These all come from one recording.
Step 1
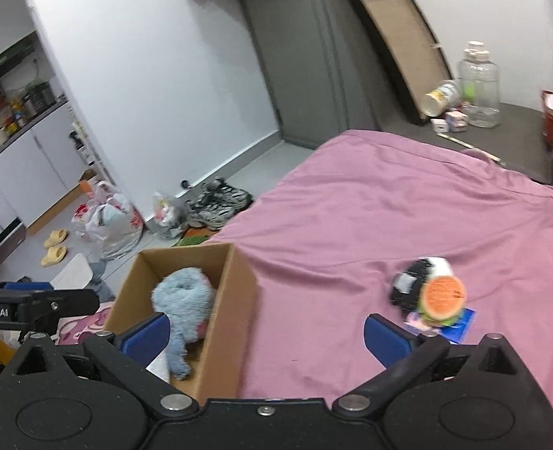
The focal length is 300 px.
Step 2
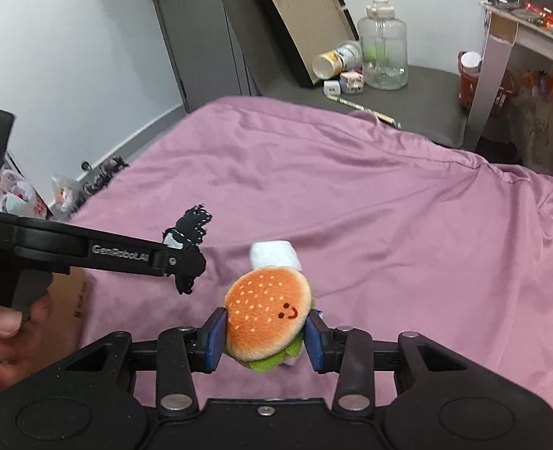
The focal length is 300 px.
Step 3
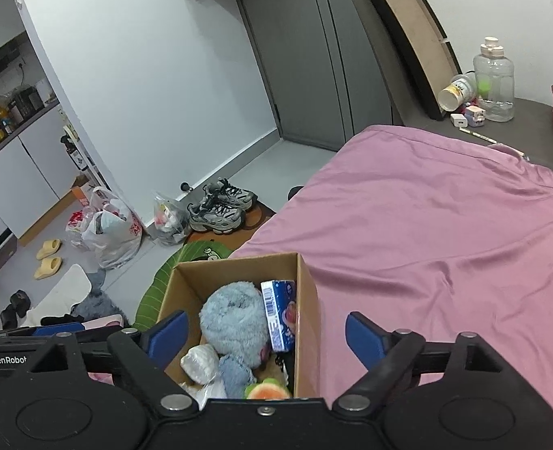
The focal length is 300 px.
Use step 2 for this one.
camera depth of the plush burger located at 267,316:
13.1 cm
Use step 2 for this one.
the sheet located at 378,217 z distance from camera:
32.2 cm
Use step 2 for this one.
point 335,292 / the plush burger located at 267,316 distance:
16.0 cm
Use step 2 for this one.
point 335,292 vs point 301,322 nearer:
Point 301,322
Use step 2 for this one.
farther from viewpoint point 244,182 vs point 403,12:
Point 403,12
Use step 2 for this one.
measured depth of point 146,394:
22.6 cm
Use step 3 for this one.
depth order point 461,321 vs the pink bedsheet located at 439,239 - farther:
The pink bedsheet located at 439,239
